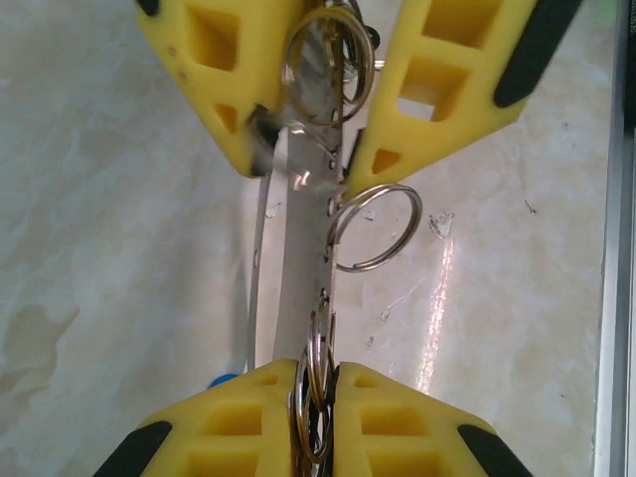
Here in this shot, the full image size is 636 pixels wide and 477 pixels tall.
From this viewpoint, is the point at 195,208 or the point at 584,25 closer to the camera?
the point at 195,208

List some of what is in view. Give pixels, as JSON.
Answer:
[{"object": "metal strip", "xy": [298, 268]}, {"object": "keyring", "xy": [373, 227]}]

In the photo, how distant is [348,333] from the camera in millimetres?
198

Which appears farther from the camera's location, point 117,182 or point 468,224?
point 468,224

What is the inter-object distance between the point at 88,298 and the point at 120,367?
1.44 inches

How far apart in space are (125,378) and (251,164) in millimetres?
141

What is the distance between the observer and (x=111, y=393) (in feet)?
0.577

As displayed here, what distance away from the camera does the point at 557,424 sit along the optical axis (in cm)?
19.9

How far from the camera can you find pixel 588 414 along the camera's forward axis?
0.203 meters

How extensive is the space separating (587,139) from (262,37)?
26.9 centimetres

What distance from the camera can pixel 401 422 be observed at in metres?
0.072

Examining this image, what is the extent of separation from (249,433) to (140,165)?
0.176m

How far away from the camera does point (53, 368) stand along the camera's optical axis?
0.175 meters

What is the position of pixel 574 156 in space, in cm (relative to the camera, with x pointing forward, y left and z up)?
(25.2, -17.1, 5.5)

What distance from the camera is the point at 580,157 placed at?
252mm

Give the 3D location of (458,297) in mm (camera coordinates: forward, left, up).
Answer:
(212, -80, -30)

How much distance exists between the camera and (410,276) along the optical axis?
0.212m

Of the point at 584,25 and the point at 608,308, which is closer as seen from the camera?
the point at 608,308
